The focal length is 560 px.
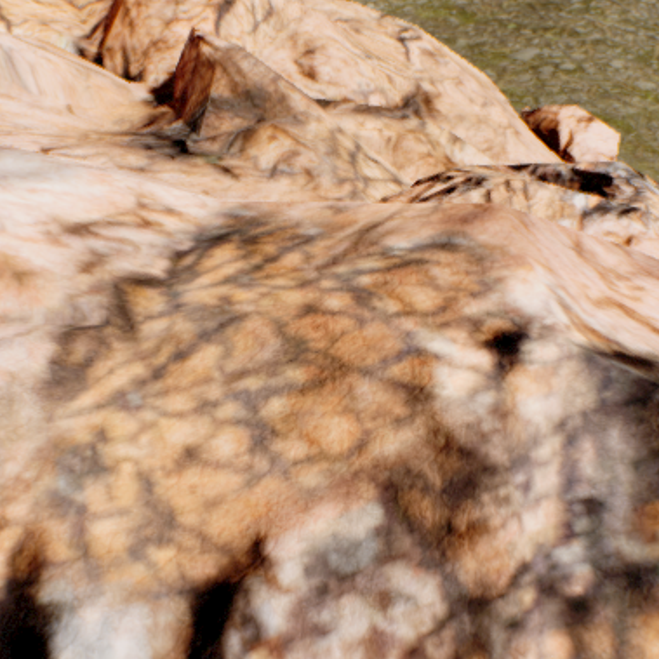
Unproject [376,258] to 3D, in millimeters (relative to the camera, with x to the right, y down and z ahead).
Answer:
(311, -466, 3734)

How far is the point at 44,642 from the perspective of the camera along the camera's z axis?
2.25m

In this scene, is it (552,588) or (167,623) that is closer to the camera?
(167,623)

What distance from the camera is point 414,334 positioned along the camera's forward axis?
3.09 m

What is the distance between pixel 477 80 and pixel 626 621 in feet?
64.9

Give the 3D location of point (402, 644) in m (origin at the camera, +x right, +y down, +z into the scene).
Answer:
(0.34, 1.46, 2.51)

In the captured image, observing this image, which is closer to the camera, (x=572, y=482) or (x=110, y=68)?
(x=572, y=482)

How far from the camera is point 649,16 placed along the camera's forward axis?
2564 cm

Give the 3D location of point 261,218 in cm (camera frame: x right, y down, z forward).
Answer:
(-55, -89, 457)

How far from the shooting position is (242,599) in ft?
7.49

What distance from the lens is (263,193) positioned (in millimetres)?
9317

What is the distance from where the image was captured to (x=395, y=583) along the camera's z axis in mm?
2522

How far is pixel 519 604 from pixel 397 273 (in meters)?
1.98

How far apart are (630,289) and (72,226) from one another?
4.11 m

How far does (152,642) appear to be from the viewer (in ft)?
7.25

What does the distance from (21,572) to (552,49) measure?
26923mm

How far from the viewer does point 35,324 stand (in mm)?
3566

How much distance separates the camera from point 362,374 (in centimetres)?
295

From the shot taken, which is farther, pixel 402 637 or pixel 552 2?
pixel 552 2

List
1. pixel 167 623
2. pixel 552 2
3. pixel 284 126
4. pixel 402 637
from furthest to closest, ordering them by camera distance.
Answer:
pixel 552 2, pixel 284 126, pixel 402 637, pixel 167 623

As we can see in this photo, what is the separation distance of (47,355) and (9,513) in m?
0.97

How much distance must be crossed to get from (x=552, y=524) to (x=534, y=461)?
36cm

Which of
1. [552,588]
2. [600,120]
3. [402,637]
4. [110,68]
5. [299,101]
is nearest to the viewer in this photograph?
[402,637]
